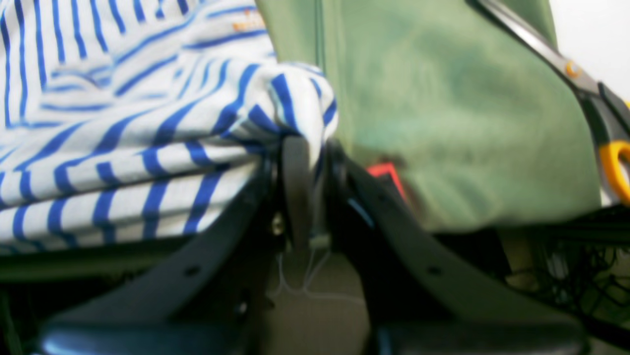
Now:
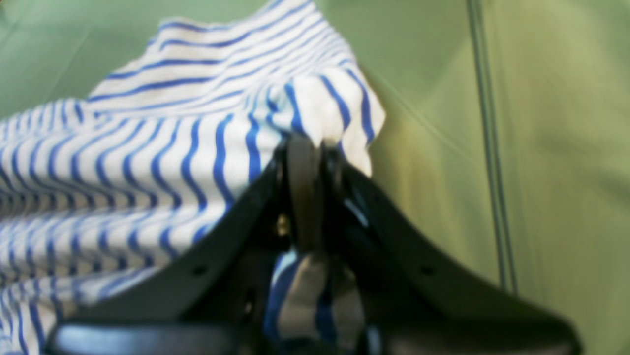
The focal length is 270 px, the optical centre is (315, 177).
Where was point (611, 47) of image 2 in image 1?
out of view
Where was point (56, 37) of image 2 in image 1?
out of view
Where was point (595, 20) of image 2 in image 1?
out of view
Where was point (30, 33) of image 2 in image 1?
out of view
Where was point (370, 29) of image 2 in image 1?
out of view
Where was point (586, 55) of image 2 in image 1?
out of view
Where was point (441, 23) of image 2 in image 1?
out of view
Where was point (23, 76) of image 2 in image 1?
out of view
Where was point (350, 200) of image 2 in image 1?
on the gripper
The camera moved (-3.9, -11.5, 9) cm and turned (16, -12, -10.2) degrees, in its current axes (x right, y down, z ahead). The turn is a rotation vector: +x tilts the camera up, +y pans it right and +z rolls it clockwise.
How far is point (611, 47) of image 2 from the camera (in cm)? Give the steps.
Match in image 1: out of view, so can't triangulate
Depth by eye ≈ 18.5 cm
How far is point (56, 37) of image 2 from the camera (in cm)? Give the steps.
Match in image 1: out of view, so can't triangulate
Depth by eye ≈ 29.8 cm
